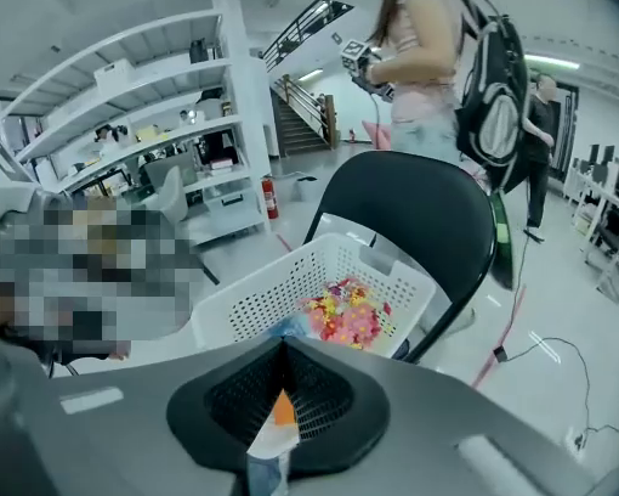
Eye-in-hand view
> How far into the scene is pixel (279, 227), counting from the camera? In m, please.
1.75
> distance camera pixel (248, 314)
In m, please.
0.36
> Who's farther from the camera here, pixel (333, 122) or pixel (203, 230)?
pixel (333, 122)
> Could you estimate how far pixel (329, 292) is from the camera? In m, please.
0.34
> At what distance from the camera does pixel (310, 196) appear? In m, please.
2.16
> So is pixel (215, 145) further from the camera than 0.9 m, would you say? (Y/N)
Y
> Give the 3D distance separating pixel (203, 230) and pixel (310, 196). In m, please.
1.27
